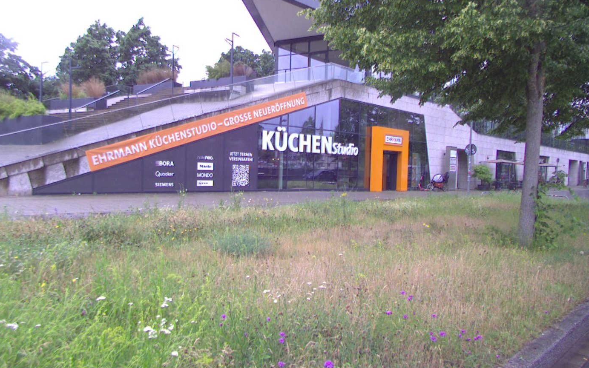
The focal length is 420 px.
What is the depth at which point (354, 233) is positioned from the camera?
8319 millimetres

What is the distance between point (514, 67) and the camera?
7812 mm

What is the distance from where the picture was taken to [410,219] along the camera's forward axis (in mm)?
10719

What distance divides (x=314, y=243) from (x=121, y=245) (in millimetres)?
2975

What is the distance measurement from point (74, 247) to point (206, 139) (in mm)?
14547

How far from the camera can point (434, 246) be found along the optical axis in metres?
7.04

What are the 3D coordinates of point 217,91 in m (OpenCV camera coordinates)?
(-4.17, -4.78, 22.49)

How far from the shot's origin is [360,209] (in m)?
12.6

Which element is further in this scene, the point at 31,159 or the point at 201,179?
the point at 201,179

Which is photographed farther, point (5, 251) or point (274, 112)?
point (274, 112)

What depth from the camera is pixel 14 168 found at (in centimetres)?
1383

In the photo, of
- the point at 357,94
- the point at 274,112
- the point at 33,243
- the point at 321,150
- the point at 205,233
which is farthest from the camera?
the point at 357,94

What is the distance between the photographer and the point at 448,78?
1059cm

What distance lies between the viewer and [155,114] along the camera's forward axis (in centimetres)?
2054

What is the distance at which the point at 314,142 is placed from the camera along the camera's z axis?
23.4 metres

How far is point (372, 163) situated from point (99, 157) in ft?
55.9

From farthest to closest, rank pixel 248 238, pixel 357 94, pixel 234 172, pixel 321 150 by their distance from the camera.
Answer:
1. pixel 357 94
2. pixel 321 150
3. pixel 234 172
4. pixel 248 238

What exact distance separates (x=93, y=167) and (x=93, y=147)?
29.3 inches

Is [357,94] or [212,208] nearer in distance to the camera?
[212,208]

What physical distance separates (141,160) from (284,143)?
774 cm

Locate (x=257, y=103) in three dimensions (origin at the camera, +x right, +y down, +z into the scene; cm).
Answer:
(-188, -386, 2084)

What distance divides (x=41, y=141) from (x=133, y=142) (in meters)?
3.92

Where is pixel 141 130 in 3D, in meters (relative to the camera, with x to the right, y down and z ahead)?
(-6.31, -2.13, 16.90)
